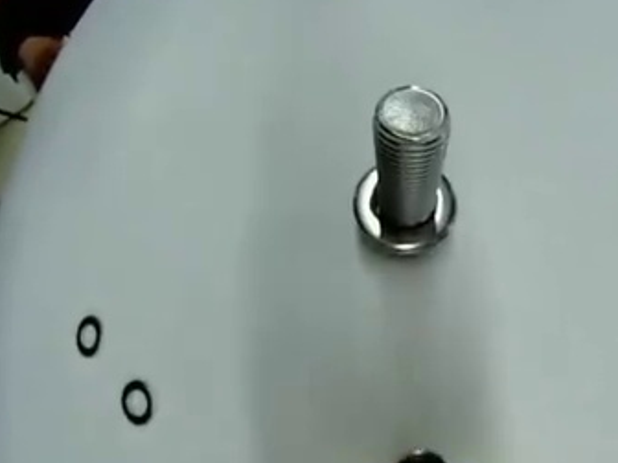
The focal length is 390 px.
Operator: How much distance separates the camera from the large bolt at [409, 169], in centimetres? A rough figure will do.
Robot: That's 10 centimetres.
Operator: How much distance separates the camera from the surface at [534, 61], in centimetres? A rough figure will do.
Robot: That's 17 centimetres.
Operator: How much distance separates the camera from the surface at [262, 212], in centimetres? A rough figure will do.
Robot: That's 16 centimetres.
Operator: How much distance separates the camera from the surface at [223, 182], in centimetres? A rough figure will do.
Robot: That's 17 centimetres.
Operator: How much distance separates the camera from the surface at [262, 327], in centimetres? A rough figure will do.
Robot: That's 14 centimetres.
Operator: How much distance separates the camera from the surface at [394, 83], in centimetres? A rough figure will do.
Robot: That's 18 centimetres.
